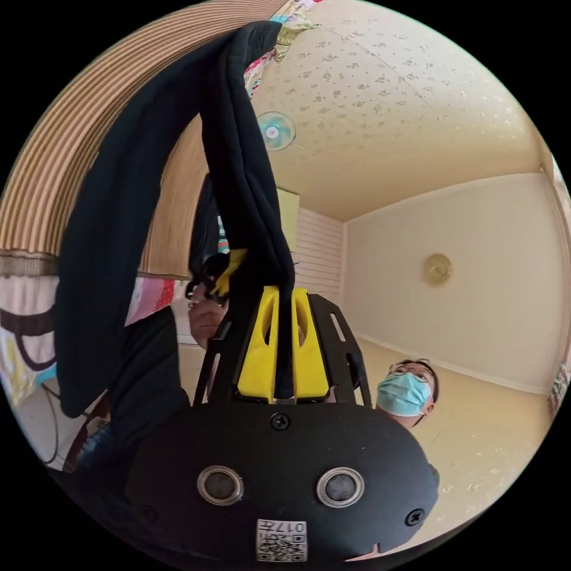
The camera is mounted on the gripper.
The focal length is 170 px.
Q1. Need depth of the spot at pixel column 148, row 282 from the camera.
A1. Somewhere near 28.7 cm.

